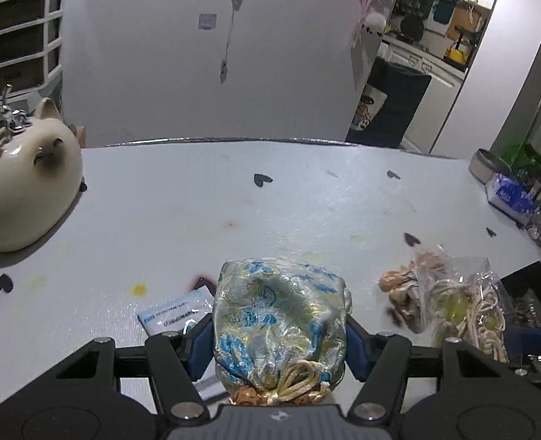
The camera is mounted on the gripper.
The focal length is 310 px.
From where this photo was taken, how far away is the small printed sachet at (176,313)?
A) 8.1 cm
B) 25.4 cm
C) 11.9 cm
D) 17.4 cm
B
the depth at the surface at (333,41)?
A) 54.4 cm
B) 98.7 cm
B
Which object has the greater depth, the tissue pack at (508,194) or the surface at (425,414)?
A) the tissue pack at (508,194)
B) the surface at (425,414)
A
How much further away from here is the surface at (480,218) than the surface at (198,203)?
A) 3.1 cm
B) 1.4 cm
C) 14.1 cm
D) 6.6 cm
C
